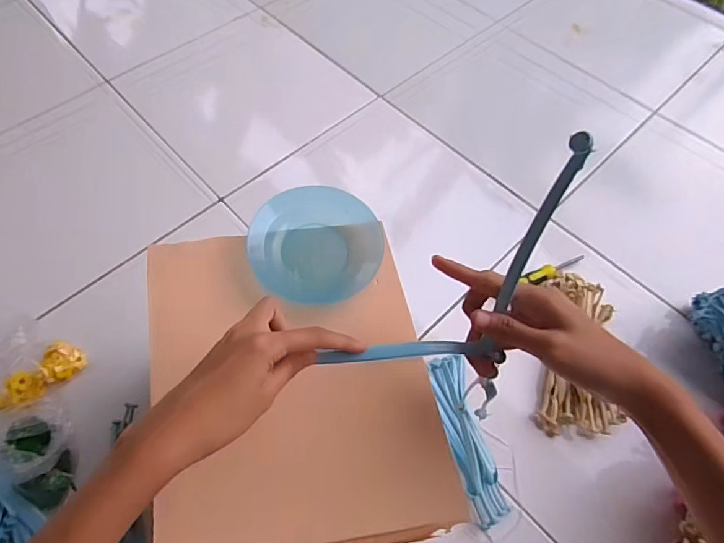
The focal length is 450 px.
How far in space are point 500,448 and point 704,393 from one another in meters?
0.32

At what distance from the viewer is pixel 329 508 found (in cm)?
39.0

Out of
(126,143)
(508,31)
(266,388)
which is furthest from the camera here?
(508,31)

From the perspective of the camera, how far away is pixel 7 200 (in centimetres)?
64.1

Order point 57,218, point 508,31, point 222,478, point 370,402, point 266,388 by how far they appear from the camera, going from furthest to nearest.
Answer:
point 508,31
point 57,218
point 370,402
point 222,478
point 266,388

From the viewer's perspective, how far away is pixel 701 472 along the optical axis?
0.29 metres

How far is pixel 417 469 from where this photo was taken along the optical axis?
396mm

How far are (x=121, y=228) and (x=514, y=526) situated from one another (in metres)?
0.72

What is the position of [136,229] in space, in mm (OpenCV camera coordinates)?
(-400, -75, 762)

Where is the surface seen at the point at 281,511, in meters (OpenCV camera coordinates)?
(-0.069, 0.197, 0.384)

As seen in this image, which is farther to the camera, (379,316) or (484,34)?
(484,34)

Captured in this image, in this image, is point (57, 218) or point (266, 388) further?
point (57, 218)

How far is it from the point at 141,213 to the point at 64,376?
307mm

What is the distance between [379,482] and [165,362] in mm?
207

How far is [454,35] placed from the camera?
3.568 feet

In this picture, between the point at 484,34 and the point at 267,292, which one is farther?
the point at 484,34

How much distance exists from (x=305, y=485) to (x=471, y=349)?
0.18 meters

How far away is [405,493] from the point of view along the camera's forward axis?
15.41 inches

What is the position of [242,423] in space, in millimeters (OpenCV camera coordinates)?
(-74, 92, 277)

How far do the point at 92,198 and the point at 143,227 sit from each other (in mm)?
94

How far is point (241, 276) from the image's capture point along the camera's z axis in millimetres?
433

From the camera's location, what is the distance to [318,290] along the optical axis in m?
0.44

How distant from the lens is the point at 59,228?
0.69 m
